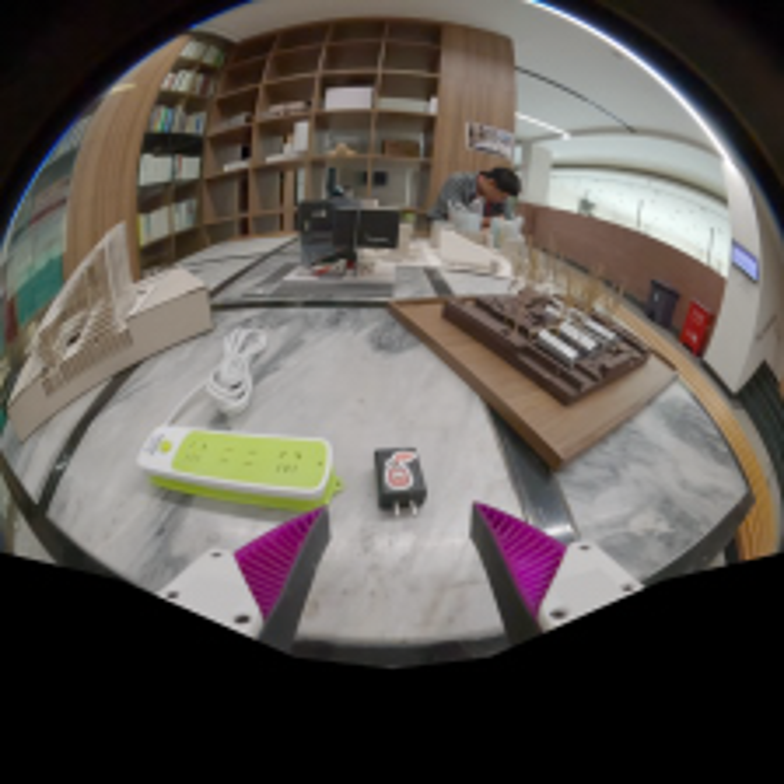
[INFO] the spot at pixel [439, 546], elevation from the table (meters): 0.00
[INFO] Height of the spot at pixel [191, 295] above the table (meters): 0.08
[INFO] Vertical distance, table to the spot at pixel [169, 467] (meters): 0.03
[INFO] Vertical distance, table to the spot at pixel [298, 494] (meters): 0.03
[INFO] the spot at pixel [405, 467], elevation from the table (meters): 0.02
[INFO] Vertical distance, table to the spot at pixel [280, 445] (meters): 0.03
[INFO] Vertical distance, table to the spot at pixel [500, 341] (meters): 0.03
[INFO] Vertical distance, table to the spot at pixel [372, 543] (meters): 0.00
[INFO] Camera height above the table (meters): 0.22
